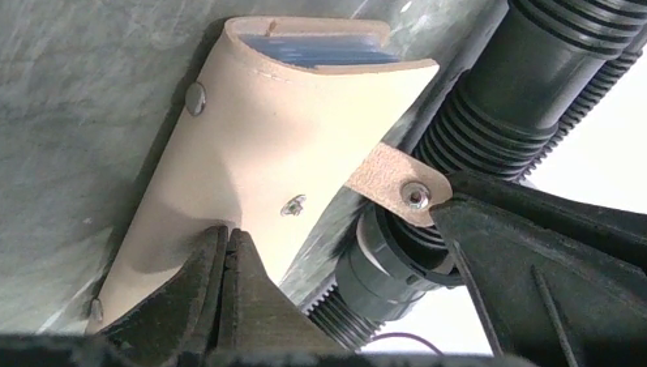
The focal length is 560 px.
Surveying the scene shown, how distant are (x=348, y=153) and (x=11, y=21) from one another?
3.91 inches

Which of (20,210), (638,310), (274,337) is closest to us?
(274,337)

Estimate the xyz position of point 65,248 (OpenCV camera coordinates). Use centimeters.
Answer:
(-6.0, 1.5, 12.6)

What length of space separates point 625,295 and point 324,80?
0.393 ft

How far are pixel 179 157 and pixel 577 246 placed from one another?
128mm

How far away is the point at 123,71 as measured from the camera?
100 millimetres

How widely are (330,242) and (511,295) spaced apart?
0.462 feet

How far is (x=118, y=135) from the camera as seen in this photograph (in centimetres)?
11.1

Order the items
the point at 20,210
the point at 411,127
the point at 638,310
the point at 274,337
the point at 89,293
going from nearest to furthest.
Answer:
the point at 274,337
the point at 20,210
the point at 89,293
the point at 638,310
the point at 411,127

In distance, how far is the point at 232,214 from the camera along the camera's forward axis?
0.140 metres

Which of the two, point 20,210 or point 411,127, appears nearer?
point 20,210

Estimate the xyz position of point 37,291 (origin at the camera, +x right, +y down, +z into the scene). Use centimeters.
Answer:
(-6.9, 2.6, 12.9)

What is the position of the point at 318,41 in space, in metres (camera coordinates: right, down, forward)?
(-0.001, -0.034, 0.134)

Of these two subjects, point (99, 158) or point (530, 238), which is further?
point (530, 238)

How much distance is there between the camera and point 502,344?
20.2 centimetres

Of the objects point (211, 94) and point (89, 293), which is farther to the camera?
point (89, 293)

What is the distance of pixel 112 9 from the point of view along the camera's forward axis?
8.8cm

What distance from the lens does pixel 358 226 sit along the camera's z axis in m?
0.317

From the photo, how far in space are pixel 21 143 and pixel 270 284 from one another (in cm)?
5.1

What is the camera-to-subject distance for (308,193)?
162 millimetres

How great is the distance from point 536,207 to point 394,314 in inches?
6.39

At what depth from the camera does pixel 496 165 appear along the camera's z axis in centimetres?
25.2

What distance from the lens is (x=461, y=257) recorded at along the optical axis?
199 millimetres
